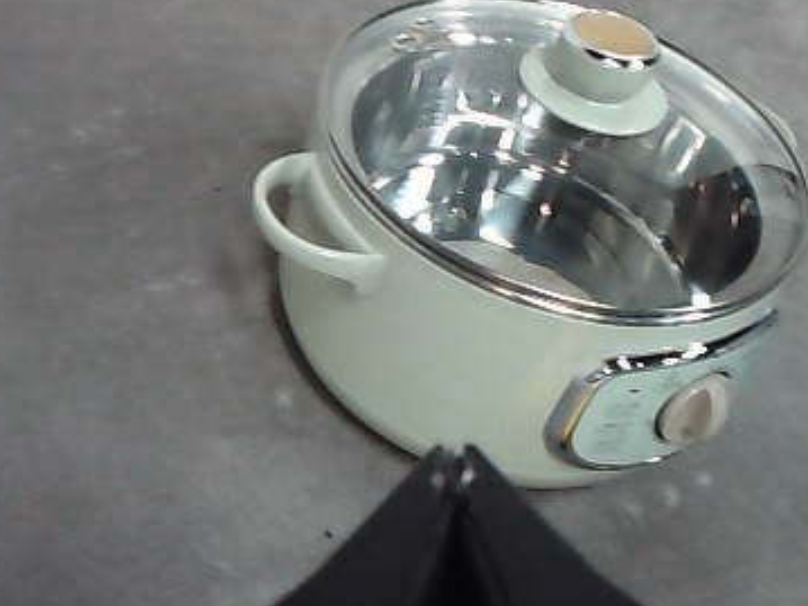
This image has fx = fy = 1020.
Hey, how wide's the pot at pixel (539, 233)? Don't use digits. Twenty-two centimetres.
